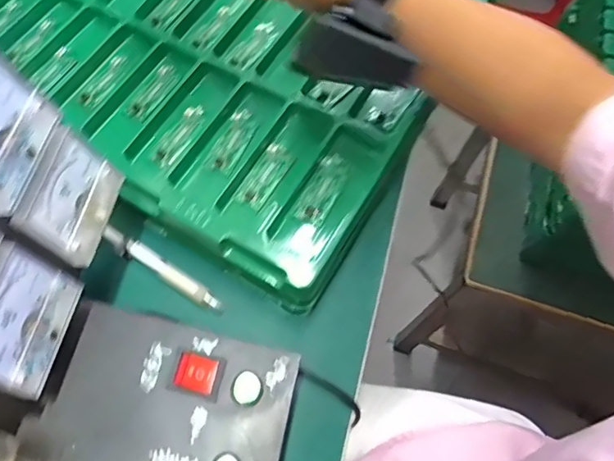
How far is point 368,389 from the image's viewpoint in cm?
56.5

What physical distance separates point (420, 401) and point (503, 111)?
12.97 inches

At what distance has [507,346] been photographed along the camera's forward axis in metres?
0.913

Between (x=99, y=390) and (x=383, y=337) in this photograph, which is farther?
(x=383, y=337)

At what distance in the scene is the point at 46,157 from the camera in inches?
10.27

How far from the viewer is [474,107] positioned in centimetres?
35.1

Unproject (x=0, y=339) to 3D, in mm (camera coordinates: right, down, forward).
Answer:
(-156, 55, 239)

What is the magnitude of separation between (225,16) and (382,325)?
31.05 inches

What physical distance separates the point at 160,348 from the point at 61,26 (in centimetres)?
30.9

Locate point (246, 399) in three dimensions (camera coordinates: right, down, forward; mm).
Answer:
(-37, 97, 293)

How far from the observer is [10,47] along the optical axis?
410 mm

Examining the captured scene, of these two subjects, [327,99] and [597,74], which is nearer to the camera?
[597,74]

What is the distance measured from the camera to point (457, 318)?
883 mm

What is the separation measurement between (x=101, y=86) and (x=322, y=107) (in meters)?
0.184

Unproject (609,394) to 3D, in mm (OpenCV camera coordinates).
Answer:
(493, 272, 940)

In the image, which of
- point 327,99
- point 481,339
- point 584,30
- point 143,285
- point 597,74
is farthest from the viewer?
point 481,339

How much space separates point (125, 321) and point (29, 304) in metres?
0.062

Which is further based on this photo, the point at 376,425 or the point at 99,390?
the point at 376,425

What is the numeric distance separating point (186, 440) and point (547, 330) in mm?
716

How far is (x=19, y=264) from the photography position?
0.810 feet

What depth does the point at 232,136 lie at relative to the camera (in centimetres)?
38.6

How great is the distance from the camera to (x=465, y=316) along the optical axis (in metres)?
0.871

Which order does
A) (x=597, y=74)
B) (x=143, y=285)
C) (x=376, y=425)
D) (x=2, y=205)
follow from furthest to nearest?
(x=376, y=425), (x=143, y=285), (x=597, y=74), (x=2, y=205)
